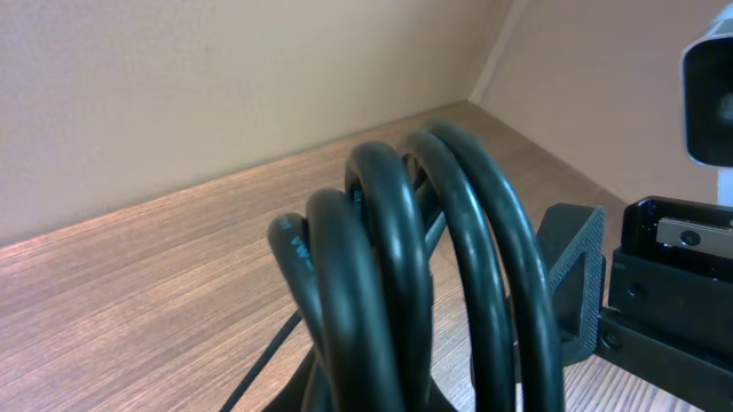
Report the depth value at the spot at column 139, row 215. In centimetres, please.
49.2

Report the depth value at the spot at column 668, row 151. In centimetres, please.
70.3

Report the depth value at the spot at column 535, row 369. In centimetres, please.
7.2

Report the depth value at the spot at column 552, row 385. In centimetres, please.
7.2

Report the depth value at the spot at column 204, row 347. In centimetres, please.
39.2

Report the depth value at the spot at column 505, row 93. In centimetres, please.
89.8

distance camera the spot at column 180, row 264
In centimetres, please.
45.5

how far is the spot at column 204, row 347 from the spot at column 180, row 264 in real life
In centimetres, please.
11.5

